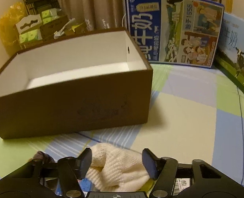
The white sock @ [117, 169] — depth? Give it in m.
0.154
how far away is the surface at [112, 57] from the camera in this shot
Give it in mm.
433
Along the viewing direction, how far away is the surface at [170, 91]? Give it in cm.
34.5
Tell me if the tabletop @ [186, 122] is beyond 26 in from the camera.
no
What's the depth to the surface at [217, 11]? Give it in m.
0.290
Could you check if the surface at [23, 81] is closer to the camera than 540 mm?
yes
